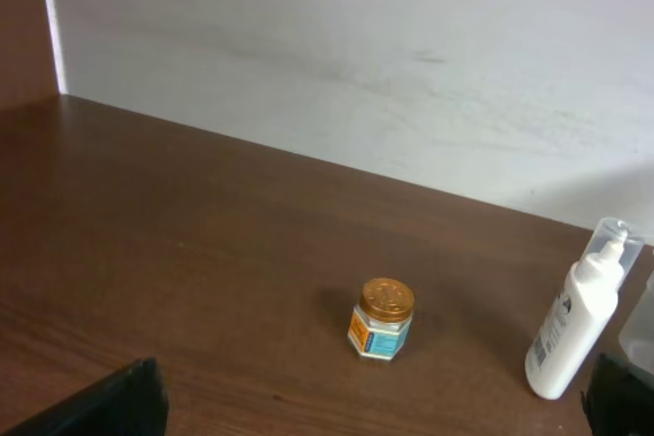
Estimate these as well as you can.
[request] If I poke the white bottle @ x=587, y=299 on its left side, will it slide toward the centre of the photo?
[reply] no
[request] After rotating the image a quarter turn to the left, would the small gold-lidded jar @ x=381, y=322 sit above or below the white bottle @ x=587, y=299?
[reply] below
